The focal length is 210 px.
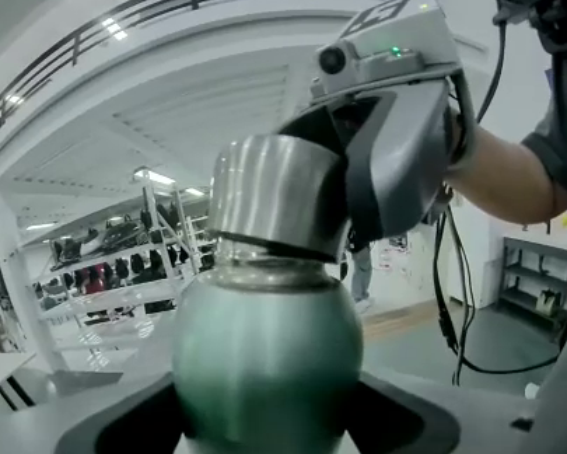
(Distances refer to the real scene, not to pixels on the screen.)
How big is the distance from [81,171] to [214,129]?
2.27m

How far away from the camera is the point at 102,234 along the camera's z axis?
1.50 meters

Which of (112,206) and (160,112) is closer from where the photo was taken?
(112,206)

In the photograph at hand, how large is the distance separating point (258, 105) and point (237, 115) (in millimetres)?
336

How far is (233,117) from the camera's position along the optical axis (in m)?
2.84

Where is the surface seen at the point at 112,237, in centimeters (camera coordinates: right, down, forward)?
(-144.7, 3.1, 148.5)

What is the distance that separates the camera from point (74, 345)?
1.42 metres

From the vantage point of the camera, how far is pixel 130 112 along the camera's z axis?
1915mm

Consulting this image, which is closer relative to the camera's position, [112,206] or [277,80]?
[112,206]

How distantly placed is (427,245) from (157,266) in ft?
11.36

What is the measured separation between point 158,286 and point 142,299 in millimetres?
312

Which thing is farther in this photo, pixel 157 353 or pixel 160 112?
pixel 160 112

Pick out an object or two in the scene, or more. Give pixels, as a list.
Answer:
- lid [275,191]

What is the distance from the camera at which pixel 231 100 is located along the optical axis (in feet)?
7.87

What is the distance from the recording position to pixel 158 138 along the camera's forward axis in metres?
2.72

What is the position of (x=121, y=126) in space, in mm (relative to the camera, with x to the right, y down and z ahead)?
(-1771, -1220, 1959)

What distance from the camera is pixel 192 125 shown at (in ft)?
8.96

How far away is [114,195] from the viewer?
4.15 meters
